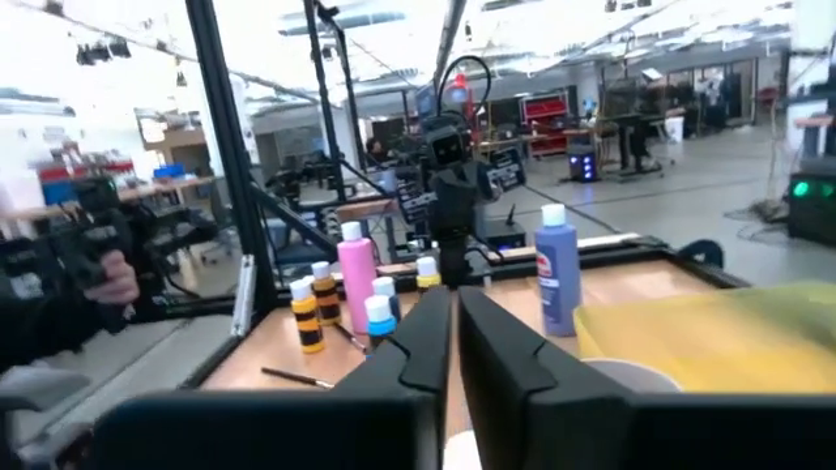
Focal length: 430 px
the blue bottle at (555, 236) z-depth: 50.6 centimeters.
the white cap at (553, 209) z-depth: 51.8 centimeters.
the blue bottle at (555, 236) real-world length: 16.6 centimeters.
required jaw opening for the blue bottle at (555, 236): 4.8 centimeters.
